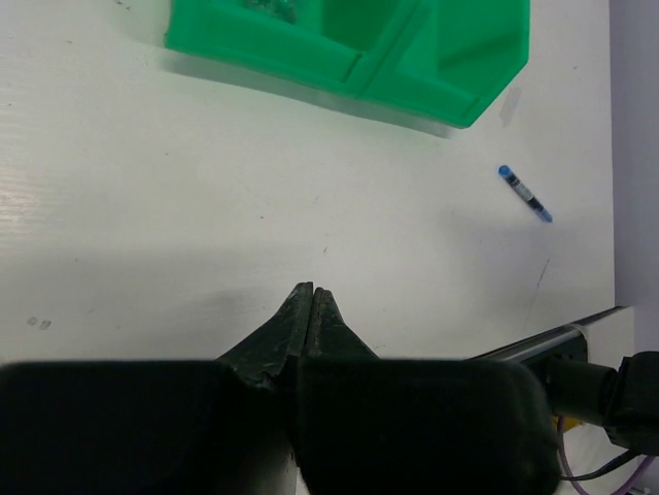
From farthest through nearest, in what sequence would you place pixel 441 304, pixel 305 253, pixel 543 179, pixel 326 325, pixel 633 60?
1. pixel 633 60
2. pixel 543 179
3. pixel 441 304
4. pixel 305 253
5. pixel 326 325

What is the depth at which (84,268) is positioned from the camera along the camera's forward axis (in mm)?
192

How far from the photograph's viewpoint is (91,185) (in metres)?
0.193

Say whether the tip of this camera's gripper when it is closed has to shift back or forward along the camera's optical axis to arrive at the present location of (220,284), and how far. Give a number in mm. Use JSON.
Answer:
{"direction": "forward", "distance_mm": 84}

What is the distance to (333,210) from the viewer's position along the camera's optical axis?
0.927 ft

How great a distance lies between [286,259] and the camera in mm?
260

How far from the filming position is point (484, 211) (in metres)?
0.397

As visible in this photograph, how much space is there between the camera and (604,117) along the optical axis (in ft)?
1.938

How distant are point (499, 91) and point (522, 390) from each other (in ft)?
1.073

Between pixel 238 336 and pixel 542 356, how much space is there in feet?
1.200

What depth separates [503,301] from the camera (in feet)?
1.371

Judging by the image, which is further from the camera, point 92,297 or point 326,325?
point 92,297

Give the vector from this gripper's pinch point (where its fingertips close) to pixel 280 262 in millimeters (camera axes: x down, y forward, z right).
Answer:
(-9, 108, -25)

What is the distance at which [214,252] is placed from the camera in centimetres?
23.1

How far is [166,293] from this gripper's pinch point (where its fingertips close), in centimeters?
10.4

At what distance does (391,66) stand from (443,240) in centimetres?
16.2

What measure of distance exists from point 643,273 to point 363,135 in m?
0.570

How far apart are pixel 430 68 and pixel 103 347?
31.5 cm

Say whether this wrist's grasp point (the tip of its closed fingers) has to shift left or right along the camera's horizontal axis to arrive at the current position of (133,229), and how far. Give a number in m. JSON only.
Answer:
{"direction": "left", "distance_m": 0.094}

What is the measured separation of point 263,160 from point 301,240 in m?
0.057

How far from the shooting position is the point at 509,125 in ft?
1.399

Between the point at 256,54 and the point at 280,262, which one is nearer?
the point at 256,54

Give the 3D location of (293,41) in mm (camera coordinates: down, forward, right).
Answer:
(-112, 215, -19)

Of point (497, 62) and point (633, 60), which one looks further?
point (633, 60)

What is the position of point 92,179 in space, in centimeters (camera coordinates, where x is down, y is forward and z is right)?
(-3.4, 19.4, -11.5)

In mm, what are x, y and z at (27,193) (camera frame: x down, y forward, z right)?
(-26, 178, -135)

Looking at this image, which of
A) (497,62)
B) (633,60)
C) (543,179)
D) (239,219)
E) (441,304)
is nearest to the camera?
(239,219)
